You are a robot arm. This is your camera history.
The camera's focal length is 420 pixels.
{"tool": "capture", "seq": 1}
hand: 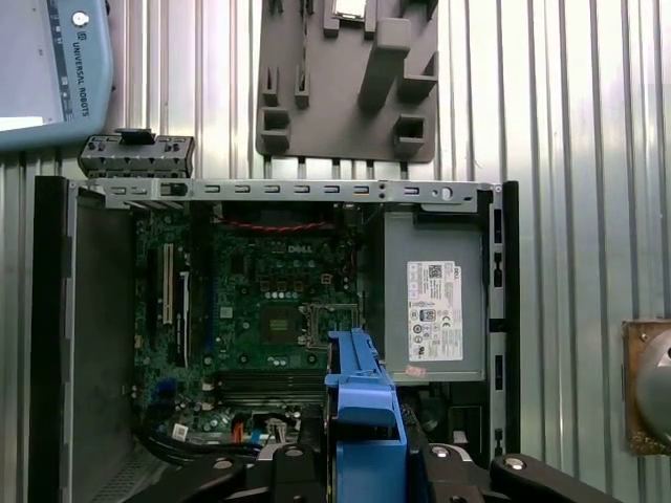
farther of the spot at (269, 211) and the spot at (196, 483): The spot at (269, 211).
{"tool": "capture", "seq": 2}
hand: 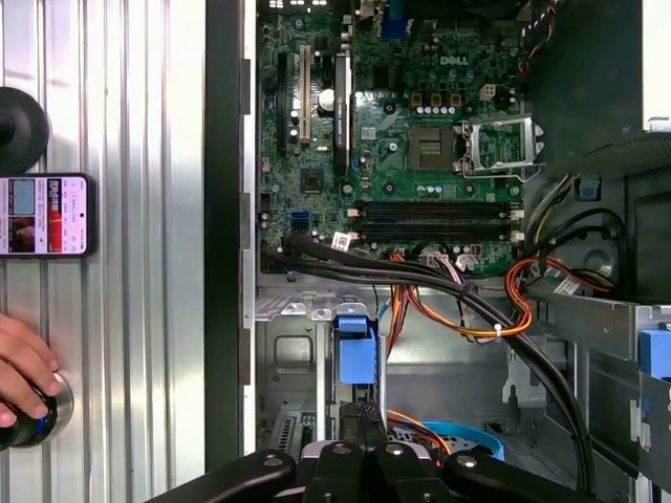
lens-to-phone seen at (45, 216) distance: 38.3 centimetres.
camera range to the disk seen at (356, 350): 24.4 centimetres.
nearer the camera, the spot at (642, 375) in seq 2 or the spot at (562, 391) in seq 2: The spot at (642, 375) in seq 2.
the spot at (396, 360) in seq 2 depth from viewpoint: 40.2 centimetres.
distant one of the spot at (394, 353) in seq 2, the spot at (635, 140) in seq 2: The spot at (394, 353) in seq 2.
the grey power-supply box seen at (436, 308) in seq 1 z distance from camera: 32.4 centimetres.
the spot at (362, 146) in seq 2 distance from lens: 38.6 centimetres.
